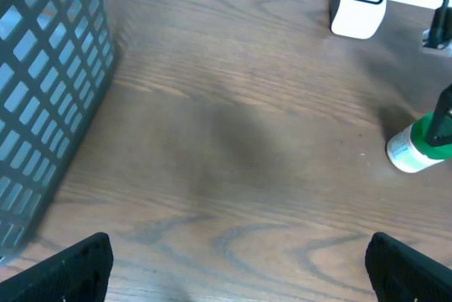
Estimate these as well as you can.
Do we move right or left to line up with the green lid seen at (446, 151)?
Relative to the gripper, the green lid seen at (446, 151) is on the right.
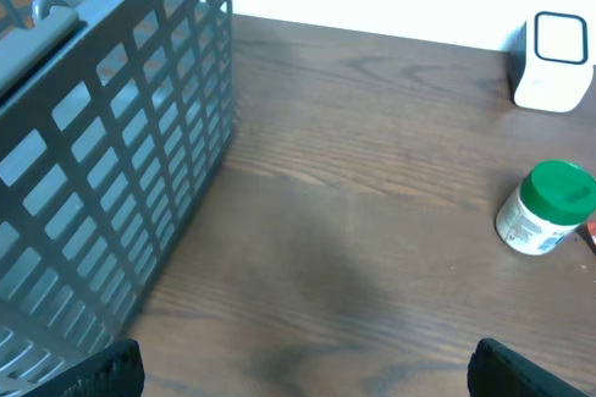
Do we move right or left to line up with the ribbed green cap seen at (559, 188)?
Relative to the gripper, the ribbed green cap seen at (559, 188) is on the right.
